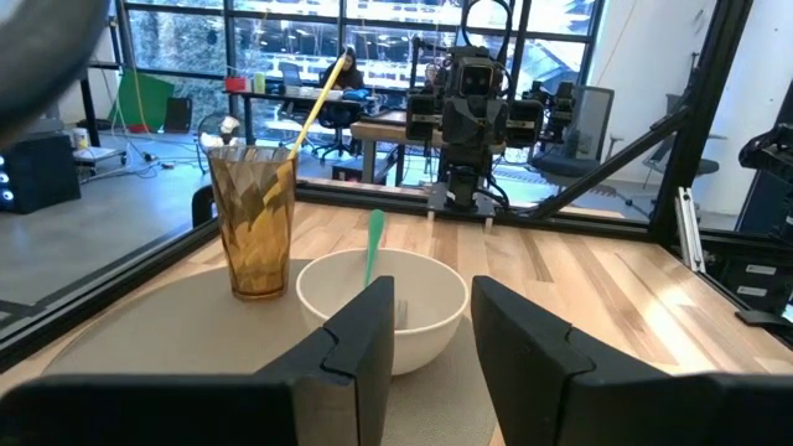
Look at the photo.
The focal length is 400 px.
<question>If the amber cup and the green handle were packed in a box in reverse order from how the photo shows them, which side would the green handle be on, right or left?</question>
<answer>Left.</answer>
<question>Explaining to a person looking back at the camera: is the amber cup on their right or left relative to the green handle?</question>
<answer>Right.</answer>
